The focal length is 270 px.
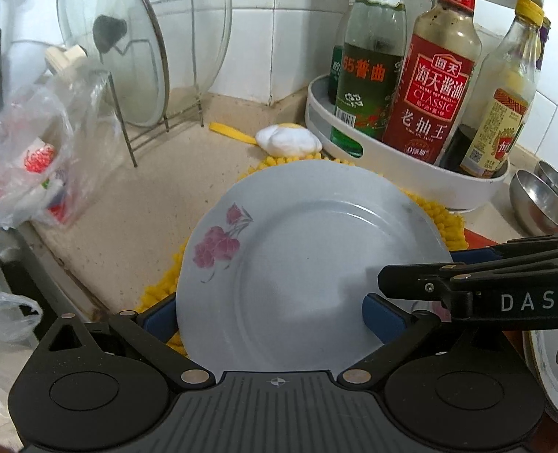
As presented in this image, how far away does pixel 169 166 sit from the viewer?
0.299 metres

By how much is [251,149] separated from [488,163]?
0.278 m

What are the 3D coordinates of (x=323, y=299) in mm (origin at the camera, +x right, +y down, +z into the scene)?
(25, 41, 147)

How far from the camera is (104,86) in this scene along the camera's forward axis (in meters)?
0.210

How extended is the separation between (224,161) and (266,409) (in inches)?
11.40

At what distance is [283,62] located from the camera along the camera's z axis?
0.303 metres

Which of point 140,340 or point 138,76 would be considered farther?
point 138,76

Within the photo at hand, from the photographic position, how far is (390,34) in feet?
0.626

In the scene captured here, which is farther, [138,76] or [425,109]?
[138,76]

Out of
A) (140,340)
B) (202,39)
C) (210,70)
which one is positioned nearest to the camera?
(140,340)

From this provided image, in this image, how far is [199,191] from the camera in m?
0.272

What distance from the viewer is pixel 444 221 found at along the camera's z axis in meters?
0.230

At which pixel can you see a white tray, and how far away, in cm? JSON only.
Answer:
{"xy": [406, 171], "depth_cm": 24.2}

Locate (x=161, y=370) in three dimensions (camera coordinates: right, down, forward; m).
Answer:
(-0.031, 0.038, 0.060)

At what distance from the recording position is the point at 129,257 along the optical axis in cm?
21.3

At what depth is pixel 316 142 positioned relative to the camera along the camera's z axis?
281 mm

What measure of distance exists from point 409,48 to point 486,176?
0.531 ft

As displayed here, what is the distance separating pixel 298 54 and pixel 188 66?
0.480 feet
